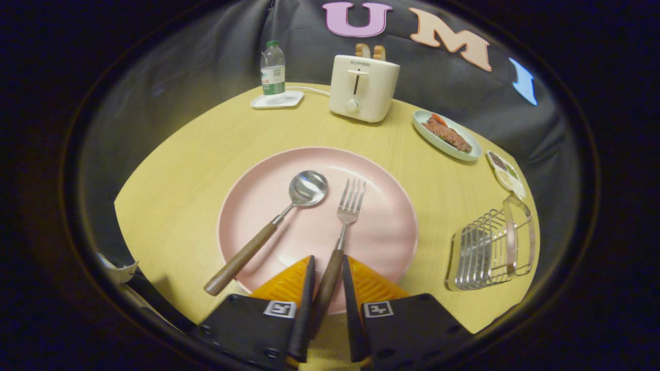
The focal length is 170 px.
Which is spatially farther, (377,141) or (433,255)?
(377,141)

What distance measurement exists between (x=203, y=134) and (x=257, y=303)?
419 mm

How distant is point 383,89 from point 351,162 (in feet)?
0.651

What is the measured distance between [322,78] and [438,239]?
0.775 meters

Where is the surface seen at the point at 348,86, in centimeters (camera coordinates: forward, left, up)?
(27.1, -2.9, 24.0)

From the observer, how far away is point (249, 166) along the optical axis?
23.4cm

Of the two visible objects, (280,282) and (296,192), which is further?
(296,192)

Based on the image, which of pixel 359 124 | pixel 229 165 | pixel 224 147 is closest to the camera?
pixel 229 165

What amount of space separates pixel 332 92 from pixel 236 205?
1.024 feet

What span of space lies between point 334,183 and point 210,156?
0.238 meters

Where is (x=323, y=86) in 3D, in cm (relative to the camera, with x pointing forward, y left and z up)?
(52.2, 3.9, 46.2)

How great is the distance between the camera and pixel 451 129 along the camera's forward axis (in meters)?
0.302

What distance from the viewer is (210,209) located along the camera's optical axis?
0.184 meters

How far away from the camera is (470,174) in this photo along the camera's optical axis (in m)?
0.273

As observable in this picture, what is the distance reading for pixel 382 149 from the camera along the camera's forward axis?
28.5 centimetres

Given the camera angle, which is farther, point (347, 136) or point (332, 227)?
point (347, 136)

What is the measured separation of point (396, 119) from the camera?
0.377 meters

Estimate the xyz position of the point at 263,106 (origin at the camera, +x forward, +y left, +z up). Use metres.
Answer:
(0.358, 0.182, 0.254)

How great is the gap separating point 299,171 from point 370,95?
0.225 meters

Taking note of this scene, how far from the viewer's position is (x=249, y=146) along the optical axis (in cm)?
26.4

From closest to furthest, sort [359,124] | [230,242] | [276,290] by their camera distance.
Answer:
[276,290] < [230,242] < [359,124]

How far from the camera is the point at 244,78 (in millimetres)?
550

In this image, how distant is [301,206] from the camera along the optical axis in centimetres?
19.3
